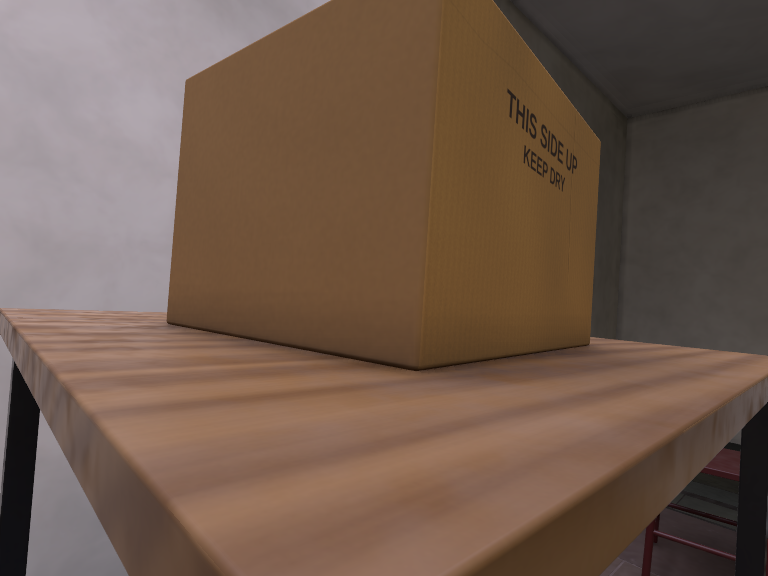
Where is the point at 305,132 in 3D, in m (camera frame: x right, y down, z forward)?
(-0.059, -0.117, 0.329)

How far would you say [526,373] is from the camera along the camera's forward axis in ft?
0.911

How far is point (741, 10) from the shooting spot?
2397 millimetres

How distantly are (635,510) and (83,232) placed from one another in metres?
1.293

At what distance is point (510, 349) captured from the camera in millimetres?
354

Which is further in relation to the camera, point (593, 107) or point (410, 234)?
point (593, 107)

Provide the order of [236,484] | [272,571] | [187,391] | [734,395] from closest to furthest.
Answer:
[272,571], [236,484], [187,391], [734,395]

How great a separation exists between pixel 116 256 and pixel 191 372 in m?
1.129

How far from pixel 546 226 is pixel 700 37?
320.9cm

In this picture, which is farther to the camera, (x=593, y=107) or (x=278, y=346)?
(x=593, y=107)

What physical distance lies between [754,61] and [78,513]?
4187mm

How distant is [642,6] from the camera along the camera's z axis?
2.417m

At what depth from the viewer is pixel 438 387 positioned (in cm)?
21.3

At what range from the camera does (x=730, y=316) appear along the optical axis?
320.3 centimetres

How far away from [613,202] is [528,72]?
3.760 m

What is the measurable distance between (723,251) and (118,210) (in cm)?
386.4

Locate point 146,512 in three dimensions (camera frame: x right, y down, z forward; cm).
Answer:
(-4.9, 4.7, 9.0)

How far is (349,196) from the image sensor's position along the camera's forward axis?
295mm

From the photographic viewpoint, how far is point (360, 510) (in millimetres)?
85

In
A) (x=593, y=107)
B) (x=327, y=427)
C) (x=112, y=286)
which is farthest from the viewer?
(x=593, y=107)

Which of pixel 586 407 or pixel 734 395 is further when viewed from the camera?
pixel 734 395

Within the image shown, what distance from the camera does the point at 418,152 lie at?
261 millimetres

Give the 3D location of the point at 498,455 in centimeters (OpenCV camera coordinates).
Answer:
(3.2, 4.7, 12.1)
